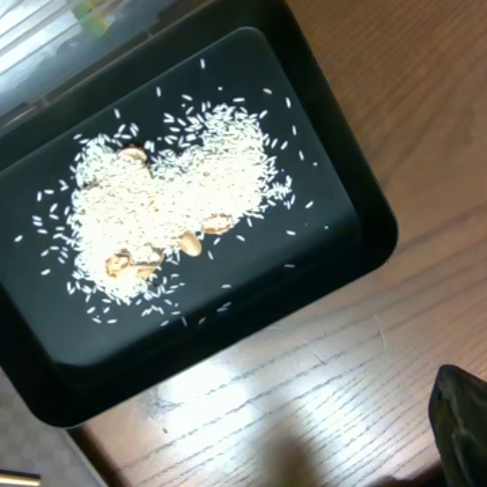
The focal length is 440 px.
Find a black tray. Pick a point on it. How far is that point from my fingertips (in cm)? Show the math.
Where the fingertips would meet: at (207, 402), depth: about 9.5 cm
Black tray: at (79, 363), depth: about 33.1 cm
Forward = object depth - fingertip depth = 33.1 - 9.5 = 23.6 cm
Right of the fingertips: about -9.7 cm
Down from the fingertips: about 5.7 cm
Straight-line distance = sqrt(forward^2 + right^2 + down^2) = sqrt(23.6^2 + (-9.7)^2 + 5.7^2) = 26.1 cm
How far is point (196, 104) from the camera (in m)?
0.30
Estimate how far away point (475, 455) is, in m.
0.08
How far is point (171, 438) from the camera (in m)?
0.34
